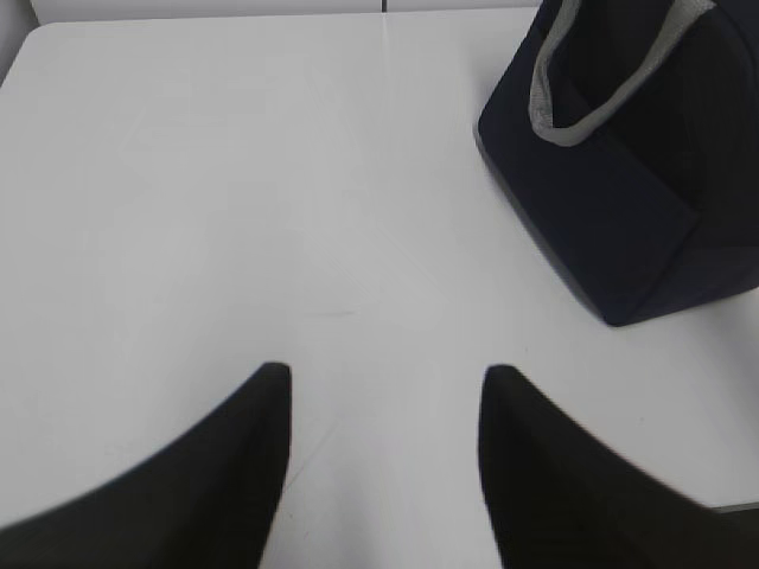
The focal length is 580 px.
Compared with the jaws, is the pale grey strap on the left or the right? Right
What forward distance along the gripper's pointing direction separates the fingertips from the pale grey strap in millimetres? Around 234 mm
